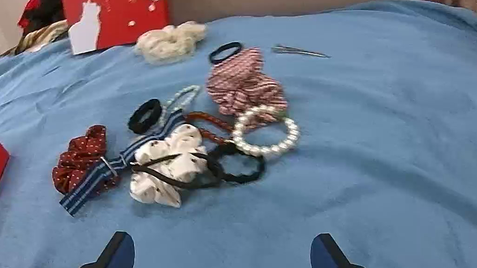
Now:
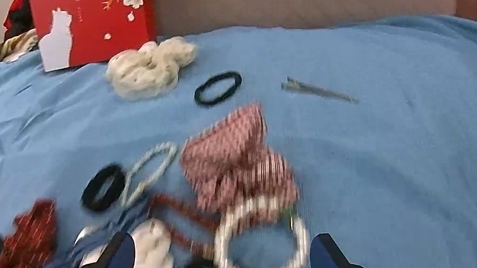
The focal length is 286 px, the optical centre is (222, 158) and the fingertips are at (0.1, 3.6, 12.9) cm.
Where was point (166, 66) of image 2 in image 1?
[185, 40]
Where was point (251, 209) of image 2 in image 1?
[256, 111]
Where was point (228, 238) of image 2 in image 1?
[242, 126]
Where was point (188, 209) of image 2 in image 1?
[212, 119]
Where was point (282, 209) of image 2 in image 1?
[277, 111]
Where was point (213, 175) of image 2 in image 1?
[229, 90]
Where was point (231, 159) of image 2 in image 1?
[241, 78]
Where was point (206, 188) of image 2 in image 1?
[225, 99]
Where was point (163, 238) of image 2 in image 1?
[197, 132]
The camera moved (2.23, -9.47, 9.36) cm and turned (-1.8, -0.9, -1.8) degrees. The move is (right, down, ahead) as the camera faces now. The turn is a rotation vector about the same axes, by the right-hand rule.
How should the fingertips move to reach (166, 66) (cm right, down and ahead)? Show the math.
Same point in image 1: (185, 40)
Lens distortion: too large to triangulate
Depth ≈ 33.6 cm
Right of the camera ≈ -6.9 cm
Down from the camera ≈ -11.4 cm
Offset = (right, down, depth) − fingertips = (-6.9, -11.4, 33.6) − (0.1, 3.6, 12.9) = (-7.0, -15.0, 20.7) cm
If I closed now, would that point be between the fingertips? no
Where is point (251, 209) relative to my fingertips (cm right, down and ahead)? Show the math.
Same point in image 1: (256, 111)
Lens distortion: small
Corrected for the turn = (256, 111) rotated by (1.8, 0.9, 1.8) degrees = (262, 103)
Disparity in y = 103 − 209 = -106 px
Pixels from centre = 103 − 158 = -55 px
Depth = (focal length × move down − pixels from centre × move ahead) ÷ disparity = (286 × (-9.47) − (-55) × 9.36) ÷ (-106) = (-2708.42 − (-514.8)) ÷ (-106) = -2193.62 ÷ (-106) = 20.7 cm
Right of the camera = (x − centre x) × depth ÷ focal length = (251 − 222) × 20.7 ÷ 286 = 2.1 cm
Down from the camera = (y − centre y) × depth ÷ focal length = (209 − 158) × 20.7 ÷ 286 = 3.7 cm
Offset = (right, down, depth) − fingertips = (2.1, 3.7, 20.7) − (0.1, 3.6, 12.9) = (2.0, 0.1, 7.8) cm
If I closed now, would that point be between the fingertips? no
